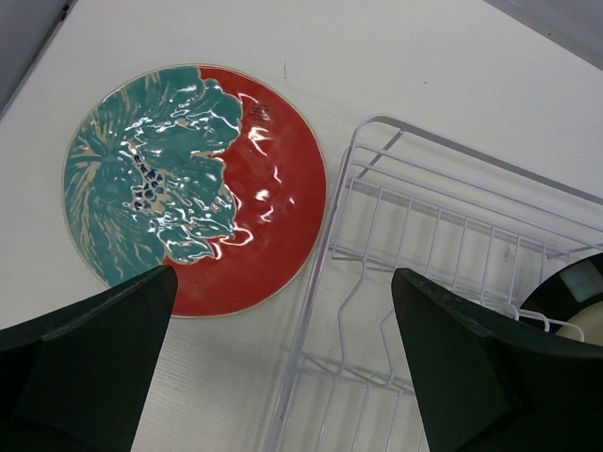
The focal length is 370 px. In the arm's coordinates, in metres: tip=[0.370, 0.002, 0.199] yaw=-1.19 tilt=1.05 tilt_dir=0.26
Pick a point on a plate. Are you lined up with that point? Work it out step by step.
Plate: at (193, 173)
Going straight down, the gripper lands at: (250, 282)
Error right in the image ≈ -0.051 m
Error up in the image ≈ 0.091 m
Image right, in the arm's axes = (cos(yaw), sin(yaw)) = (cos(-1.19), sin(-1.19)) = (0.372, -0.928)
Image up, in the arm's axes = (-sin(yaw), cos(yaw)) = (0.928, 0.372)
Move = error right × image right + error up × image up = -0.051 × (0.372, -0.928) + 0.091 × (0.928, 0.372) = (0.065, 0.081) m
Goal = tip + move = (0.370, 0.002) + (0.065, 0.081) = (0.435, 0.083) m
Distance to move = √(0.065² + 0.081²) = 0.104 m
Lined up (within 0.02 m)? 0.104 ≥ 0.02, so no
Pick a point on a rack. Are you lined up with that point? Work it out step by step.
Rack: at (424, 202)
Going straight down, the gripper lands at: (250, 282)
Error right in the image ≈ 0.169 m
Error up in the image ≈ 0.079 m
Image right, in the arm's axes = (cos(yaw), sin(yaw)) = (cos(-1.19), sin(-1.19)) = (0.372, -0.928)
Image up, in the arm's axes = (-sin(yaw), cos(yaw)) = (0.928, 0.372)
Move = error right × image right + error up × image up = 0.169 × (0.372, -0.928) + 0.079 × (0.928, 0.372) = (0.136, -0.127) m
Goal = tip + move = (0.370, 0.002) + (0.136, -0.127) = (0.506, -0.125) m
Distance to move = √(0.136² + (-0.127)²) = 0.186 m
Lined up (within 0.02 m)? 0.186 ≥ 0.02, so no
